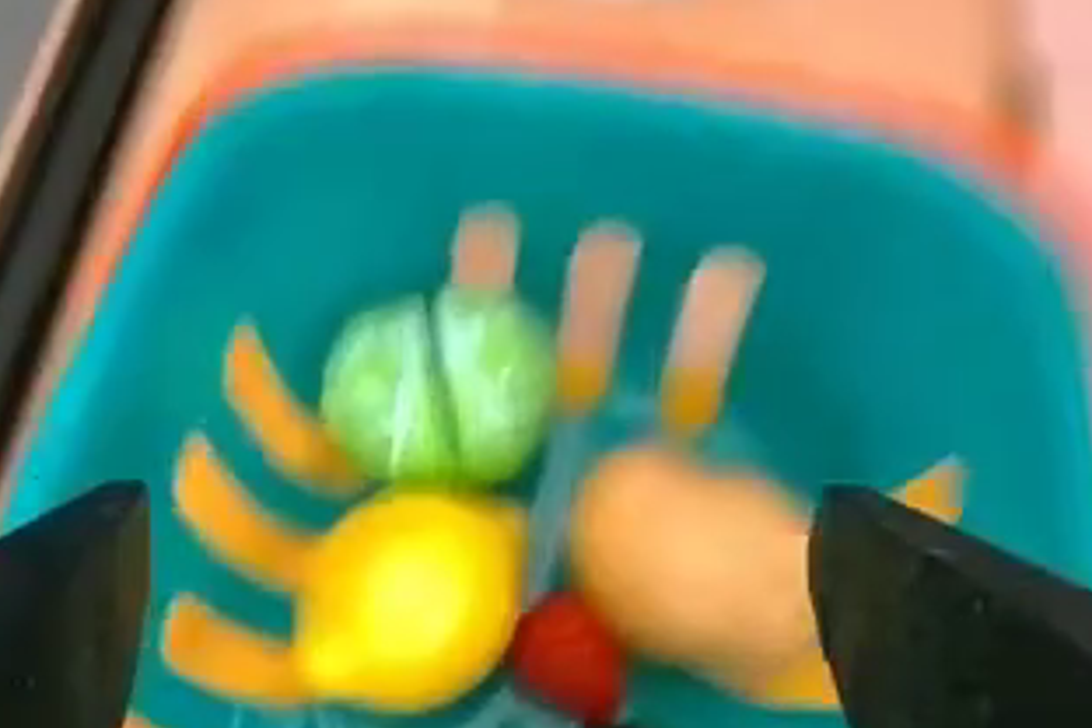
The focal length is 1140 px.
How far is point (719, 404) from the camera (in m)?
0.271
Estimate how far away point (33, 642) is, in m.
0.077
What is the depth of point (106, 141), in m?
0.318
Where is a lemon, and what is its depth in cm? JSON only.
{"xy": [411, 596], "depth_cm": 21.7}
